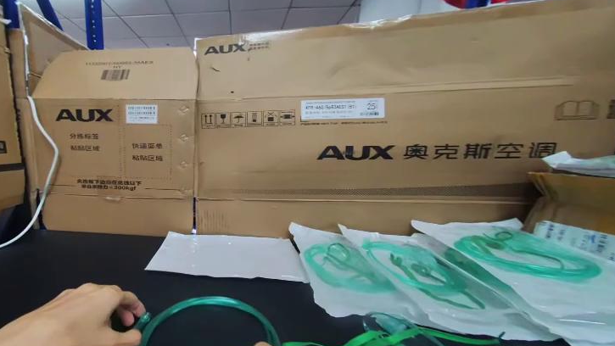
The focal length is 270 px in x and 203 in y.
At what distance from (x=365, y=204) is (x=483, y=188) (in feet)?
0.66

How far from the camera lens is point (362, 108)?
55.2 centimetres

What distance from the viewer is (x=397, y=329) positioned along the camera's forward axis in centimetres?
33.9

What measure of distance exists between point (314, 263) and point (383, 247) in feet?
0.49

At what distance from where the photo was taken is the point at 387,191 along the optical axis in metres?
0.60

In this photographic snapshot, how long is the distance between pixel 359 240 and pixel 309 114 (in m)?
0.32

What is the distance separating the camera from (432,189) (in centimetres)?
61.8

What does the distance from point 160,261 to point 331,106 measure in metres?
0.47

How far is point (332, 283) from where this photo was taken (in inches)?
16.58

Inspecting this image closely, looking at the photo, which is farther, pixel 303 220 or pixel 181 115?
pixel 303 220

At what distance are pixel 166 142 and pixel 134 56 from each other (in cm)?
26.7

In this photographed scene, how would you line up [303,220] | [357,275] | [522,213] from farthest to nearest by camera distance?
[522,213]
[303,220]
[357,275]

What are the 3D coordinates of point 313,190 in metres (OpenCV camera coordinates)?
(0.006, 0.044, 0.562)

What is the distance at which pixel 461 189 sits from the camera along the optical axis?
630 millimetres

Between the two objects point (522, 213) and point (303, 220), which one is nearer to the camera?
point (303, 220)

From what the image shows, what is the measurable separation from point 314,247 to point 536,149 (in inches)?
17.42

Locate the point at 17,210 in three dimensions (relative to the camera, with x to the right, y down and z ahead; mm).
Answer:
(-616, 115, 410)

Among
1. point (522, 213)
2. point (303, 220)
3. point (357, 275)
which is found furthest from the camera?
point (522, 213)

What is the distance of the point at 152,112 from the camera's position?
17.95 inches

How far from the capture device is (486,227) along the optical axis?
2.035 feet

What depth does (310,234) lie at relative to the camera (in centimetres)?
56.2

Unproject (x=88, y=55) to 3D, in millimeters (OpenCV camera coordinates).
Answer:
(-465, -351, 464)
